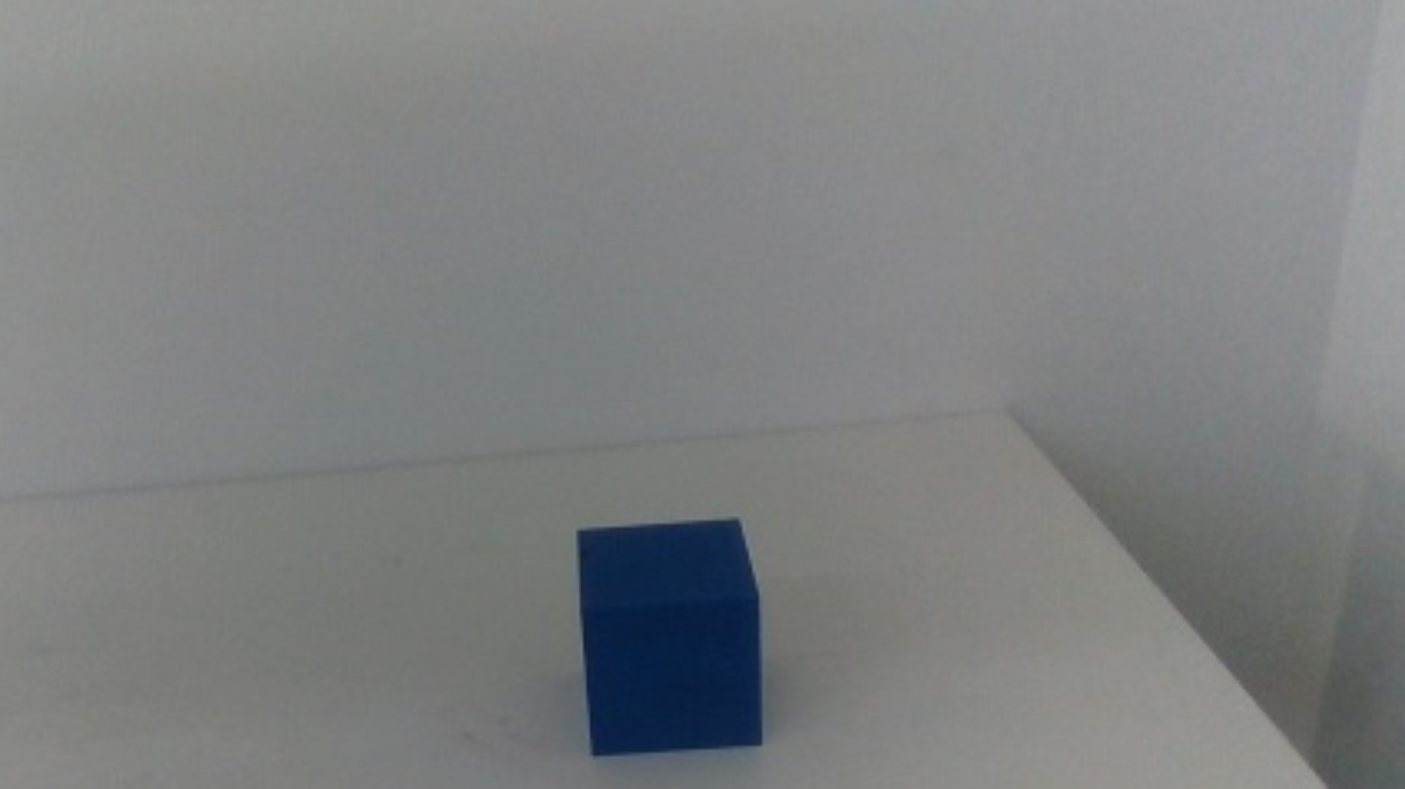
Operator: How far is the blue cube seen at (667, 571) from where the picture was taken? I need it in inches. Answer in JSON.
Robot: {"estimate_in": 17.5}
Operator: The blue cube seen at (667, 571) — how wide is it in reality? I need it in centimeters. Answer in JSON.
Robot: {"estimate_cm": 5.0}
